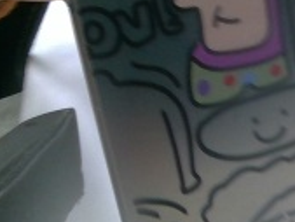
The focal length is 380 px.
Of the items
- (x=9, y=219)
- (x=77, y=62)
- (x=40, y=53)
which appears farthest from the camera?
(x=40, y=53)

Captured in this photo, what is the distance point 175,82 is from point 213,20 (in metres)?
0.018

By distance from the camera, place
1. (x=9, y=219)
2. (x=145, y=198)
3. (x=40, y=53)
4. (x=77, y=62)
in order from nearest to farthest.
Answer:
1. (x=9, y=219)
2. (x=145, y=198)
3. (x=77, y=62)
4. (x=40, y=53)

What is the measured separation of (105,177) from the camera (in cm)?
23.5

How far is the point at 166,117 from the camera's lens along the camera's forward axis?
99 mm

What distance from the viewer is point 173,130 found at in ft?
0.328

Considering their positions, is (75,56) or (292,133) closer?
(292,133)

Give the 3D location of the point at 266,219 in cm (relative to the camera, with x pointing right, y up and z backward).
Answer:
(3.6, -3.3, -11.3)

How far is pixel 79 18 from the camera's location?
0.090 metres

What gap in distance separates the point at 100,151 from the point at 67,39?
0.208m

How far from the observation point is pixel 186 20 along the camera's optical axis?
9.2 centimetres

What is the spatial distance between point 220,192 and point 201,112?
26 mm

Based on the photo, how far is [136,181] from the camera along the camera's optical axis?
0.336 ft

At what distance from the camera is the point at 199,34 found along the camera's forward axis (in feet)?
0.306

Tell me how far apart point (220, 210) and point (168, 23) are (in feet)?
0.183

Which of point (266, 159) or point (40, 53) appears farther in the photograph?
point (40, 53)

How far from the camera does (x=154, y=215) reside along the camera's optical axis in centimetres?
10.6

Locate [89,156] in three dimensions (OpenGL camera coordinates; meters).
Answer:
(-0.035, -0.029, -0.256)

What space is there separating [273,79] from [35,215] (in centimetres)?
6.7

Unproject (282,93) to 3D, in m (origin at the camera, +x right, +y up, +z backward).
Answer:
(0.037, 0.005, -0.099)

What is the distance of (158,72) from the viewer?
3.76 inches

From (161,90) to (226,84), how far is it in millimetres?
17
